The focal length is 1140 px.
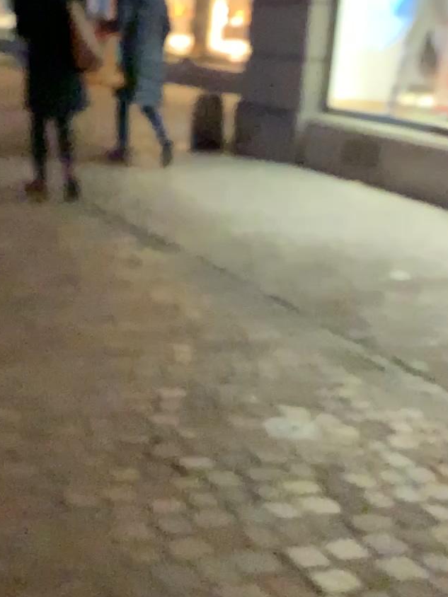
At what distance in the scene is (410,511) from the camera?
2994 mm

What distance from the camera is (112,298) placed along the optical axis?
4.73 metres

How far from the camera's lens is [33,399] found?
3.51m

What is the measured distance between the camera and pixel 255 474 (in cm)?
312

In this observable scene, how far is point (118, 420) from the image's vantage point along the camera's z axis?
3397 millimetres

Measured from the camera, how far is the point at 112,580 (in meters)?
2.46

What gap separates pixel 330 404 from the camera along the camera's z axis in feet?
12.3

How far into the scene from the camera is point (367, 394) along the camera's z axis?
3.90 m
